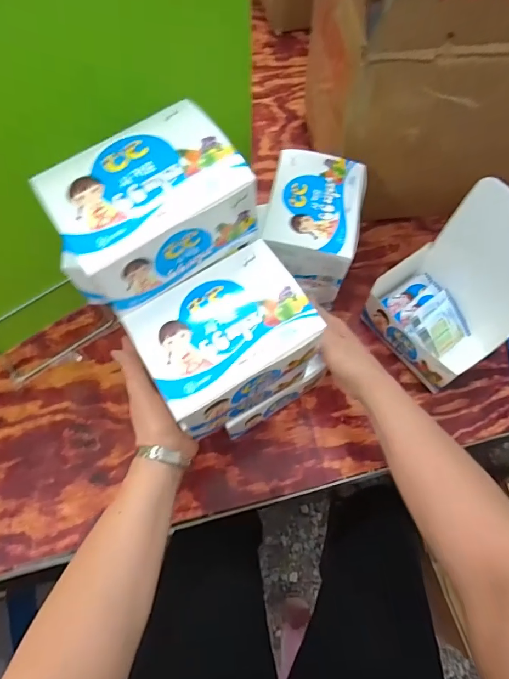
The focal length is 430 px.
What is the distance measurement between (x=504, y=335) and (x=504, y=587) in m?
0.300

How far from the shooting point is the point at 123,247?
0.306 m

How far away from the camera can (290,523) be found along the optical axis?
1061 mm

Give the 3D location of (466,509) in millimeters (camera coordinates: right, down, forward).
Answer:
(168, 135, 340)

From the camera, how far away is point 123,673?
31.3 centimetres

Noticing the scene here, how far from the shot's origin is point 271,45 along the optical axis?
33.58 inches

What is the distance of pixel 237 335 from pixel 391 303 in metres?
0.294

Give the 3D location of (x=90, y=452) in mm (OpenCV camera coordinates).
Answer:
(-201, 138, 528)

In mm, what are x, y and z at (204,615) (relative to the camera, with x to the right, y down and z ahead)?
(-70, 388, 606)

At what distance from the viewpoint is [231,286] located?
14.36 inches

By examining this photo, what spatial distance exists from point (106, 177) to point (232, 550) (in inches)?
21.76

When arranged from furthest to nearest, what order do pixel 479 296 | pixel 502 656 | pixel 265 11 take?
pixel 265 11 > pixel 479 296 > pixel 502 656

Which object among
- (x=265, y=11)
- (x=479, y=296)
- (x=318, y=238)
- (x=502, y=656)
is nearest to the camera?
(x=502, y=656)

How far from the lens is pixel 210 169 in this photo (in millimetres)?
321

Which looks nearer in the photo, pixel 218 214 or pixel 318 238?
pixel 218 214

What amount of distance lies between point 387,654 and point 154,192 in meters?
0.602

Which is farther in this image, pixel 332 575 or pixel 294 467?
pixel 332 575

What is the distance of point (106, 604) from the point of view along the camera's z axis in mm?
322

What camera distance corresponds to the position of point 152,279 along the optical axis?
0.339 metres

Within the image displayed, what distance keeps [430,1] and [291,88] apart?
461 mm

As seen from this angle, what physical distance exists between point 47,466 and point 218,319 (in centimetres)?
32.3

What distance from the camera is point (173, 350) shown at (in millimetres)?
347

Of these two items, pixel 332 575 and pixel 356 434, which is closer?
pixel 356 434
